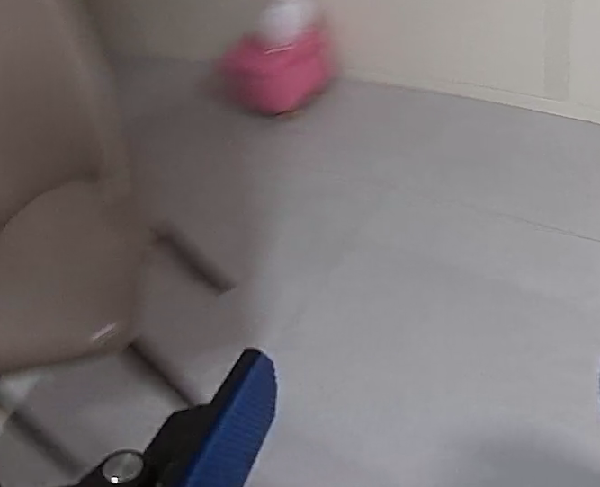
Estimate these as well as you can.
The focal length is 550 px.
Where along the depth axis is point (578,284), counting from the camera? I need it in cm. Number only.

104.7

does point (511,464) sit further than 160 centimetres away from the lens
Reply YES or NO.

NO

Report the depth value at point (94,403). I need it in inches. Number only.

49.3

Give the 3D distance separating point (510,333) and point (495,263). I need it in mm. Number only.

182

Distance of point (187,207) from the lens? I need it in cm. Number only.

161.4

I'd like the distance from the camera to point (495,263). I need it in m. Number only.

1.152

